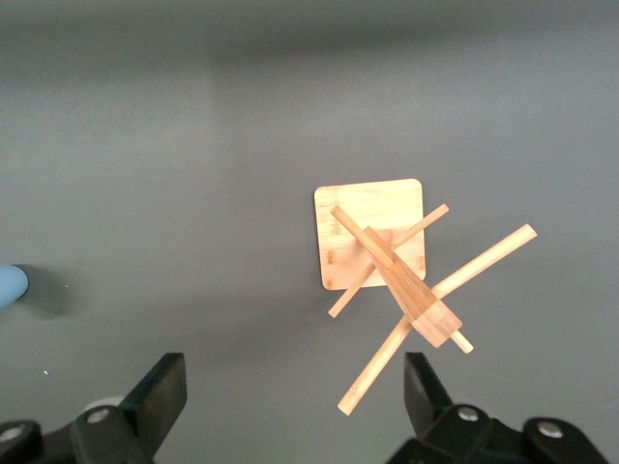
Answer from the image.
**Range to the spot at (10, 254) in cm? Just the number.**
58.7

**Any idea how far the spot at (321, 391) is from the spot at (10, 254) in cm? Just the number.**
54.6

**I want to know how far the spot at (329, 329) is from the camera. (in cm) Just the number.**
60.5

